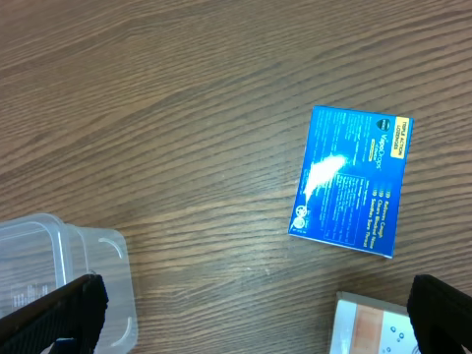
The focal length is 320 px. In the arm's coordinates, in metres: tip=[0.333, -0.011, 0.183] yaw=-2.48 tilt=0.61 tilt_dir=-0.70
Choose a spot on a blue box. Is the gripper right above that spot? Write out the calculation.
Blue box: pixel (344, 216)
Spot straight below the gripper: (286, 250)
Gap right in the picture: about 0.048 m
Gap up in the picture: about 0.030 m
Picture right, in the arm's axes = (cos(yaw), sin(yaw)) = (cos(-2.48), sin(-2.48)) = (-0.789, -0.614)
Picture up, in the arm's axes = (-sin(yaw), cos(yaw)) = (0.614, -0.789)
Move = gap right * picture right + gap up * picture up = 0.048 * (-0.789, -0.614) + 0.030 * (0.614, -0.789) = (-0.019, -0.053) m
New position = tip + move = (0.333, -0.011) + (-0.019, -0.053) = (0.314, -0.064) m
Length of the move = sqrt((-0.019)^2 + (-0.053)^2) = 0.056 m
Lined up (within 0.02 m)? 0.056 >= 0.02, so no
